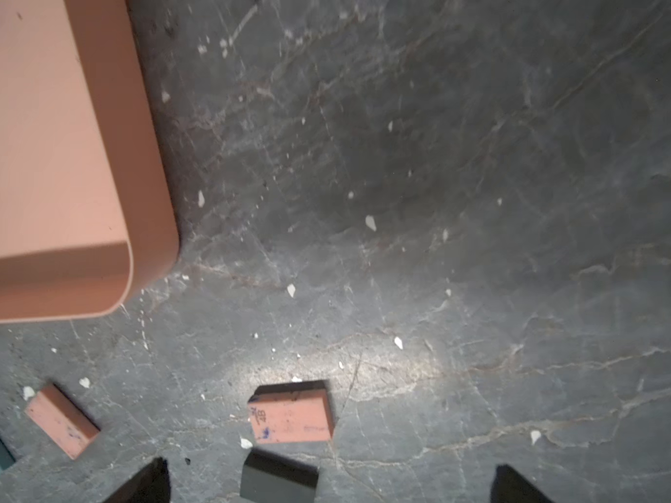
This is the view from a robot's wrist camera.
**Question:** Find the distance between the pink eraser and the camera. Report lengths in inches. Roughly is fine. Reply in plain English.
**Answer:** Its depth is about 7 in.

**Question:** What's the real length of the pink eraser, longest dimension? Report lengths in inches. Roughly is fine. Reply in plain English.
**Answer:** 2 in.

